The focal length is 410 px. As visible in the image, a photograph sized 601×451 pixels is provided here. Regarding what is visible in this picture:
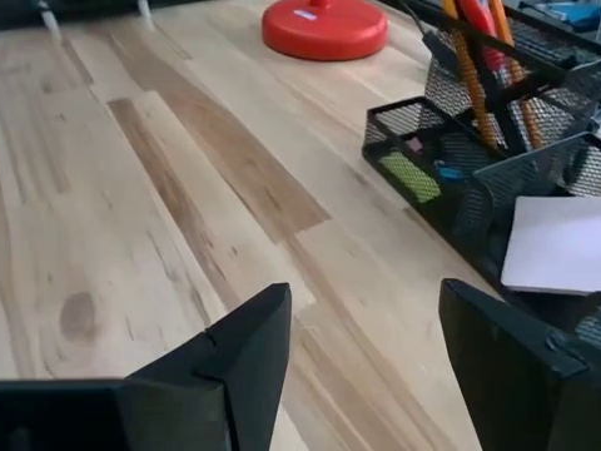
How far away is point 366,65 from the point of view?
429mm

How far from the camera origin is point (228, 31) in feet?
1.601

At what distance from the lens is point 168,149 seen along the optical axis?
32.0cm

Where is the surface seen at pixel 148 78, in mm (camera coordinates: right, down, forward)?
(-146, -142, 403)

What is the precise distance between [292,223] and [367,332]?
8.9cm

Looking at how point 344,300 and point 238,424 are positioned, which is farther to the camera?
point 344,300

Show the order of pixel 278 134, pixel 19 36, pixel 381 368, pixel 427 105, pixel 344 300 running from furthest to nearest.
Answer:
pixel 19 36 → pixel 278 134 → pixel 427 105 → pixel 344 300 → pixel 381 368

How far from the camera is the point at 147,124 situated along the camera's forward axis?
34.5cm

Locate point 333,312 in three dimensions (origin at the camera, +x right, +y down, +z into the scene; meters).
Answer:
(0.018, 0.046, 0.215)

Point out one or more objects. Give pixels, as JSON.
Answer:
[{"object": "black mesh organizer", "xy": [512, 164]}]

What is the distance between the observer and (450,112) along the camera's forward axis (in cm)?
28.6

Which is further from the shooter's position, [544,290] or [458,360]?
[544,290]

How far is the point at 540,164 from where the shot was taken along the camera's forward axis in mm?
241

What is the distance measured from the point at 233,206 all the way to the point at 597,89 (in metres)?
0.233

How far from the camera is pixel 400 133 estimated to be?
308 mm

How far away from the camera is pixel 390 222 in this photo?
26.3 cm

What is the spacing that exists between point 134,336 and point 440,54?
25.9 centimetres

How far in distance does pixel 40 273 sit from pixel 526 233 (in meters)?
0.282
